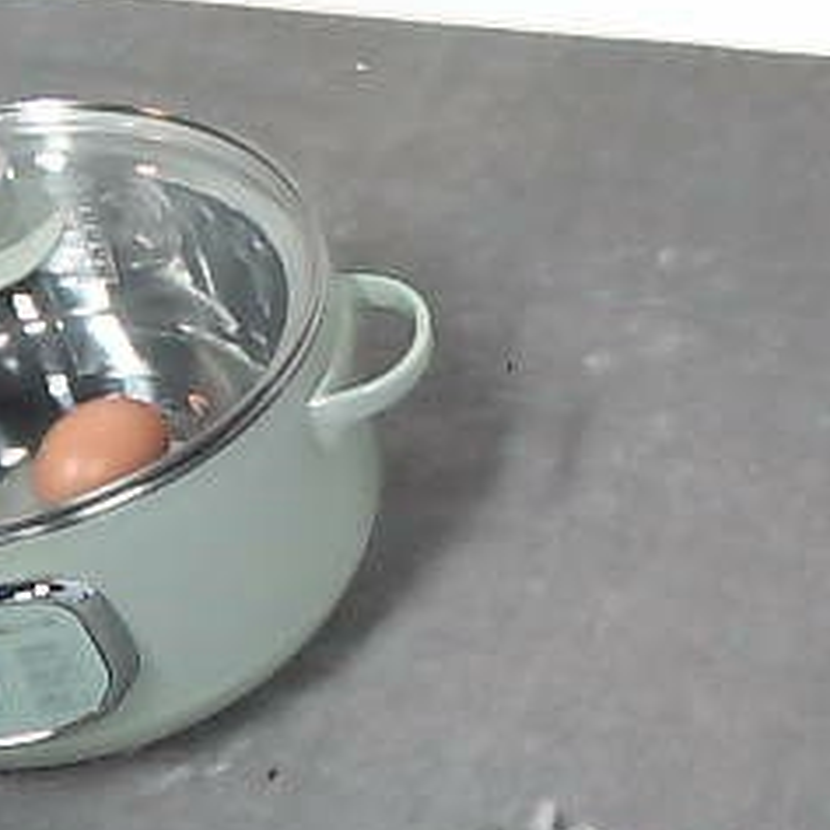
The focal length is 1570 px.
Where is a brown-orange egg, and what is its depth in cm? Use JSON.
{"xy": [99, 446], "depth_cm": 58.6}
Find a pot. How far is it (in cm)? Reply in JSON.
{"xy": [1, 576], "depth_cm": 48.3}
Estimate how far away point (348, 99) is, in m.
0.86
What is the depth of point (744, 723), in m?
0.58
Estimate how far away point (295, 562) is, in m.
0.55
